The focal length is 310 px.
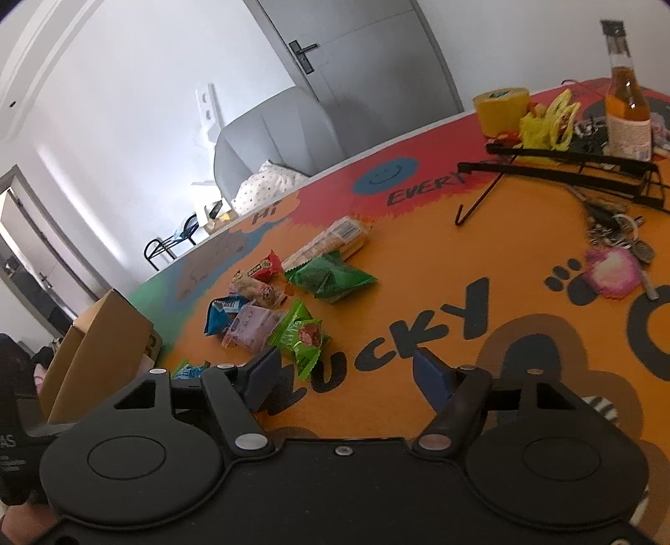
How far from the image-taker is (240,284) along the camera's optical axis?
0.313 meters

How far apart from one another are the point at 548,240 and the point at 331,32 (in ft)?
6.129

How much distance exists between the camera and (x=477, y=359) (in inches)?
6.67

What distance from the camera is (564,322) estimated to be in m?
0.153

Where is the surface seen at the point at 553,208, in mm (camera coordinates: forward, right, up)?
(218, 178, 57)

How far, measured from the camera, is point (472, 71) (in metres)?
1.219

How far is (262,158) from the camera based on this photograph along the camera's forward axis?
3.448ft

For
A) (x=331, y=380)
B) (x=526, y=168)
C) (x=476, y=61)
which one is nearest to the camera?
(x=331, y=380)

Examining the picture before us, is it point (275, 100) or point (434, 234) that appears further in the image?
point (275, 100)

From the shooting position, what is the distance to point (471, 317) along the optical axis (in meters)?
0.192

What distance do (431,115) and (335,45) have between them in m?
0.752

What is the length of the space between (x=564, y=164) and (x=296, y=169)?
3.103ft

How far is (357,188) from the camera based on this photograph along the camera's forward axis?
1.365 ft

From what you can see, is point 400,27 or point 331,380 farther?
point 400,27

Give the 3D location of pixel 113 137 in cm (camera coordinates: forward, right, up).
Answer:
(171.0, -174.4, 104.7)

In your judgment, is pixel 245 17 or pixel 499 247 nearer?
pixel 499 247

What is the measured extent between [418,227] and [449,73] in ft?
5.985

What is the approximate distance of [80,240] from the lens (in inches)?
84.52

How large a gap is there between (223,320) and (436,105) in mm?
1939

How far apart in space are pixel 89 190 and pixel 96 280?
0.859 metres

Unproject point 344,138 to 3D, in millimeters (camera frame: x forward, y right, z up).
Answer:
(1873, 4, 879)

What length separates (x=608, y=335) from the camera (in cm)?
13.0

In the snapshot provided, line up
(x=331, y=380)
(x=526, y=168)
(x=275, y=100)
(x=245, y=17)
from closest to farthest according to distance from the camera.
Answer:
(x=331, y=380) → (x=526, y=168) → (x=275, y=100) → (x=245, y=17)
